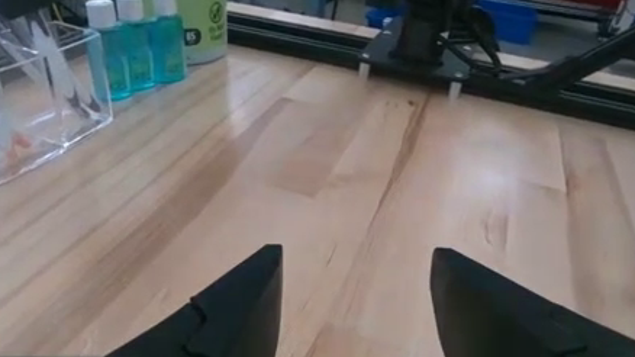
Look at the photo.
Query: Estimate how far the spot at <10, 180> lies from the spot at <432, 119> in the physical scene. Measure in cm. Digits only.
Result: 37.3
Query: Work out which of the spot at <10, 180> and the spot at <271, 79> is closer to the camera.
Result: spot at <10, 180>
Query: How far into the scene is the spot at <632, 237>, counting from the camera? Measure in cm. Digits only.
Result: 34.4
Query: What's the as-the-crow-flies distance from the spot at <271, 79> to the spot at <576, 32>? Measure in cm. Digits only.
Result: 370.4
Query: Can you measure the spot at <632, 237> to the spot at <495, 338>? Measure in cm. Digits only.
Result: 33.6
